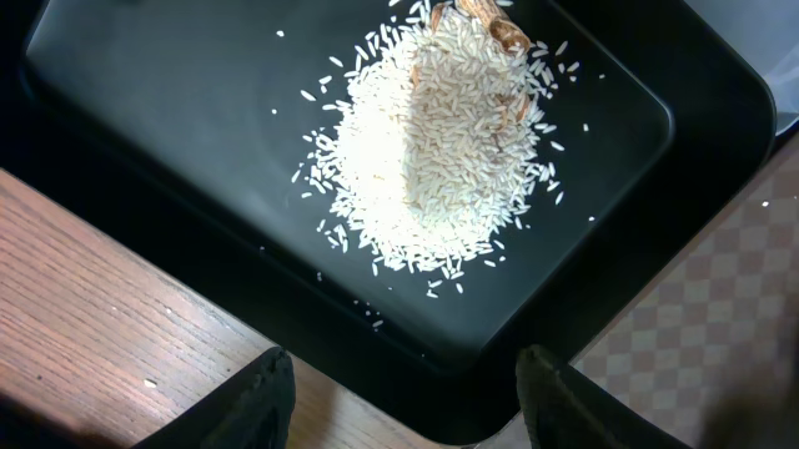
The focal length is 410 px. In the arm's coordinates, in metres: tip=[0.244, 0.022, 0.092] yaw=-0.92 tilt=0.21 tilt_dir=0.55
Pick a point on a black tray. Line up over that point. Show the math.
Black tray: at (156, 79)
Where the gripper would land: (396, 244)
Offset right in the picture ≈ -0.105 m
Offset up in the picture ≈ 0.074 m
Picture right, in the arm's axes = (cos(yaw), sin(yaw)) = (cos(-0.92), sin(-0.92)) = (0.606, -0.796)
Picture up, in the arm's axes = (-sin(yaw), cos(yaw)) = (0.796, 0.606)
Move = offset right × picture right + offset up × picture up = -0.105 × (0.606, -0.796) + 0.074 × (0.796, 0.606) = (-0.005, 0.128) m
Goal = tip + move = (0.244, 0.022) + (-0.005, 0.128) = (0.239, 0.150) m
Length of the move = √((-0.005)² + 0.128²) = 0.128 m
Lined up to begin with (within 0.02 m)? 0.128 ≥ 0.02, so no
